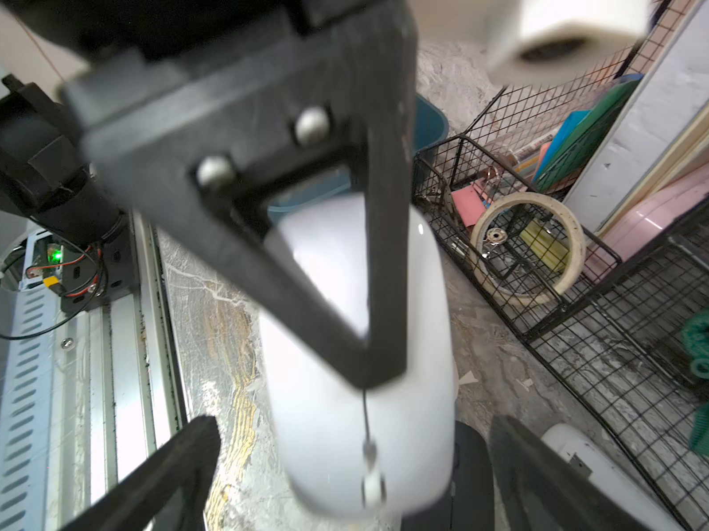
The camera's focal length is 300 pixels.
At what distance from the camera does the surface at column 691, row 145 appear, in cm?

21.0

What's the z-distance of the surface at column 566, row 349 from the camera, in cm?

26.5

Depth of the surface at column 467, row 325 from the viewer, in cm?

28.2

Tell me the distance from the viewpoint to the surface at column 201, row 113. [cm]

5.0

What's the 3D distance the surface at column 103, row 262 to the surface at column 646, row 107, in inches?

20.3

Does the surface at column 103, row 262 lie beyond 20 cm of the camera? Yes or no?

Yes

